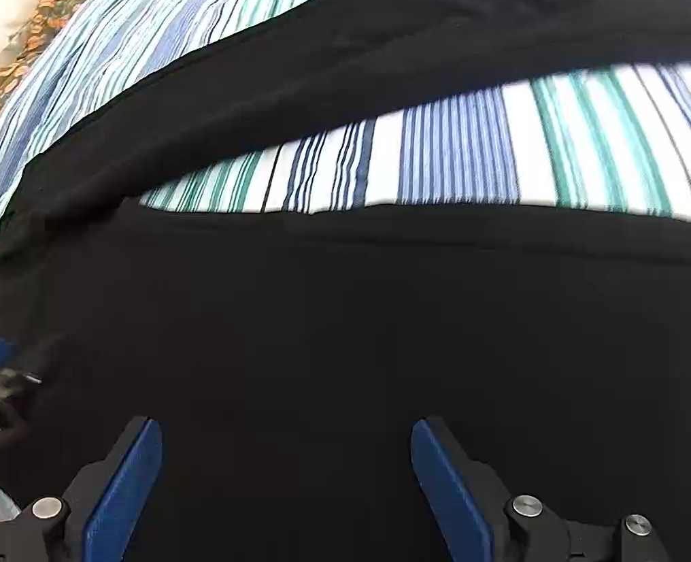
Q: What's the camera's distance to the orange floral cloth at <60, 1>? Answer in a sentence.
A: Measured from the camera, the orange floral cloth at <60, 1> is 0.708 m away.
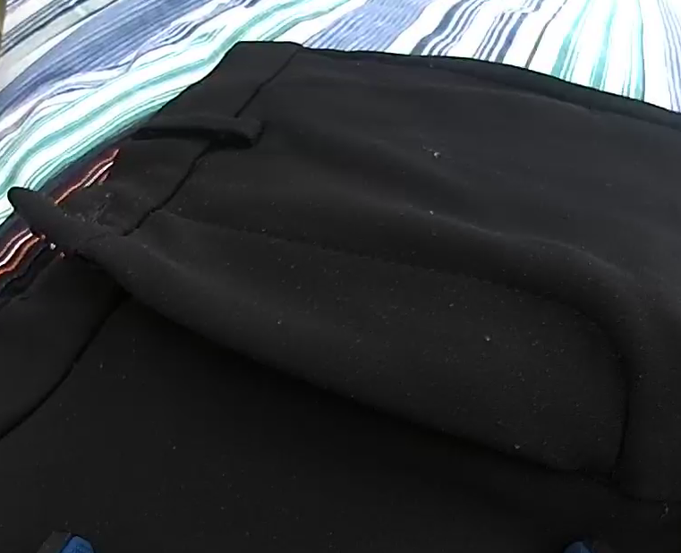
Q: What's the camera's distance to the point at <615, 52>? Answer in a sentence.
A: Measured from the camera, the point at <615, 52> is 0.280 m away.
